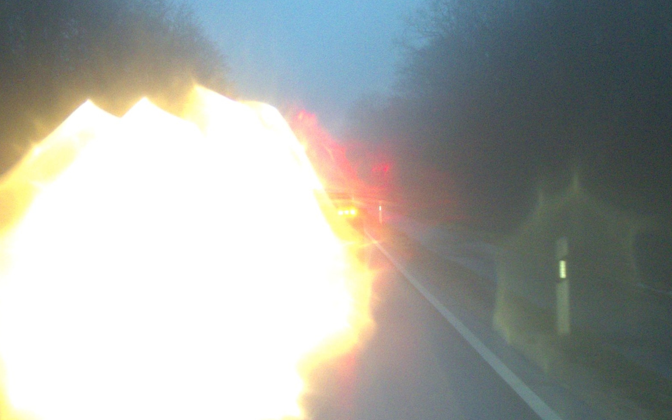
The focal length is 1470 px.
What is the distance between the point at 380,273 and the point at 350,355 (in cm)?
148

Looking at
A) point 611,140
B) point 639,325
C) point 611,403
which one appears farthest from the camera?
point 611,140

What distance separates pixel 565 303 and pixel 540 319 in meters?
0.32

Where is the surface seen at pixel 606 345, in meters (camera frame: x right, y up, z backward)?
(2.71, -1.35, -14.67)

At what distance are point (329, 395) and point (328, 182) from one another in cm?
361

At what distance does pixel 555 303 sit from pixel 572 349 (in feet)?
1.97

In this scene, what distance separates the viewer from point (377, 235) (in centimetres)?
2513

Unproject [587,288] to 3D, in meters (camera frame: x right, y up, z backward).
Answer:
(2.64, -0.82, -15.36)

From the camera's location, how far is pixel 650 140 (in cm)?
4609

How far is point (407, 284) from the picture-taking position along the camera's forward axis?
2493 cm

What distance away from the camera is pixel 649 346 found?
49.3ft

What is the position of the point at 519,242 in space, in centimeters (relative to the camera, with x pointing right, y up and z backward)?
(193, -34, -1539)

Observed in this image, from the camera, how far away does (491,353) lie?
45.8 ft

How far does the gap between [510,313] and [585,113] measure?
1467 inches

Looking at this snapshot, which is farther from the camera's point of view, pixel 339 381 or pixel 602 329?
pixel 339 381

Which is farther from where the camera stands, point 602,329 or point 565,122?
point 565,122

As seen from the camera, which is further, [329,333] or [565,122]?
[565,122]

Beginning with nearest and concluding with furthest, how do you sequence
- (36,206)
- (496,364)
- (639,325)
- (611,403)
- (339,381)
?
(611,403)
(496,364)
(639,325)
(339,381)
(36,206)

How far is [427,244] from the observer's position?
25.0 m

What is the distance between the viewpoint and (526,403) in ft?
35.6

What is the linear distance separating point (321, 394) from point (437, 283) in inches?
108

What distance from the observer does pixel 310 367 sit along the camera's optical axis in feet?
82.1

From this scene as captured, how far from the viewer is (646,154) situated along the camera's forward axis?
46.1m
